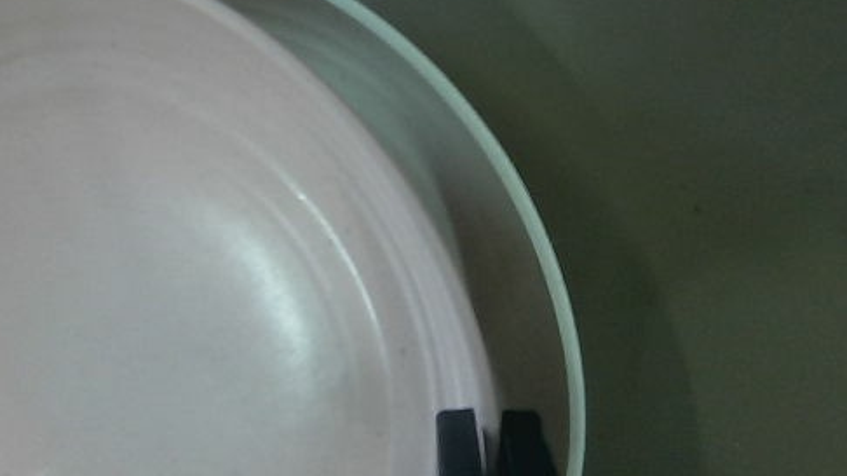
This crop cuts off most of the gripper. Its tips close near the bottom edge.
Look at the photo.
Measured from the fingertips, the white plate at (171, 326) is 8.1cm away.
